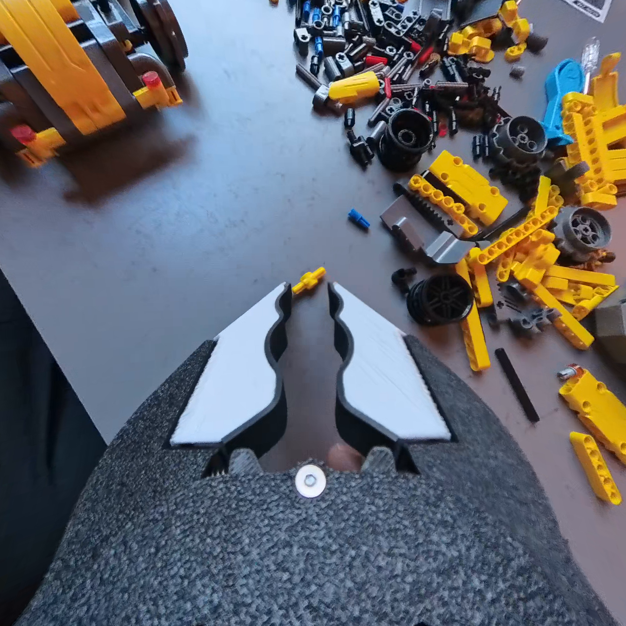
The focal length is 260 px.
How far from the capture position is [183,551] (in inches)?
1.67

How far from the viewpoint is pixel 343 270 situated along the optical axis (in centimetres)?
16.4

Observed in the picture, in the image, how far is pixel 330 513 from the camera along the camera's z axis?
4.7 centimetres

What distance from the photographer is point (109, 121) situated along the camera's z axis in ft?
0.446

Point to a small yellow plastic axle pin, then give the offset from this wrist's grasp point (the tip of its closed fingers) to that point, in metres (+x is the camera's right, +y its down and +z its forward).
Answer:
(308,279), offset (-0.002, -0.005, 0.000)

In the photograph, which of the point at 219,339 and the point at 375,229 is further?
the point at 375,229

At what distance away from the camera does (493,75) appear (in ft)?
0.673

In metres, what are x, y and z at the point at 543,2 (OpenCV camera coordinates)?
(0.198, -0.267, 0.226)

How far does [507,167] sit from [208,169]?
20.4cm

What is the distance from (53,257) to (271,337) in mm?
141

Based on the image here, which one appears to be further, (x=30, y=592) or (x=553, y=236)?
(x=30, y=592)

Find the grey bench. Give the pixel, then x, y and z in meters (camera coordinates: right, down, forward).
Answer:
(209, 209), at (-0.063, -0.063, 0.160)

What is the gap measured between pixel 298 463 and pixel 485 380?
123 mm

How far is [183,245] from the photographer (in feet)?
0.506

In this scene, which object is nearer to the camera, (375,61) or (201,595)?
(201,595)

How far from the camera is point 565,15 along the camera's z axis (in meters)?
0.226

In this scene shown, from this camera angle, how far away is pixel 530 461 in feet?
0.514

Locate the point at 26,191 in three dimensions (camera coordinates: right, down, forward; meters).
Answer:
(-0.161, -0.069, 0.148)
